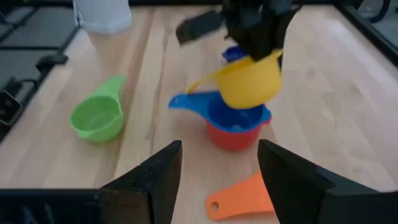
**Looking at the wrist feed, should the fingers be moved up or down to point at the yellow cup at [252, 79]?**
up

**Would moving the gripper 0.06 m in its pointing direction leave it still before the red cup at [231, 138]? Reply YES or NO.**
YES

**In this image, how far are the gripper's fingertips from the blue cup at [233, 115] (metres)? Digits only.**
0.182

**Do we move right or left to line up with the yellow cup at [252, 79]?**
right

**Along the tool's pointing axis, how far past the tip is the yellow cup at [252, 79] (metres)? Digits only.**
0.122

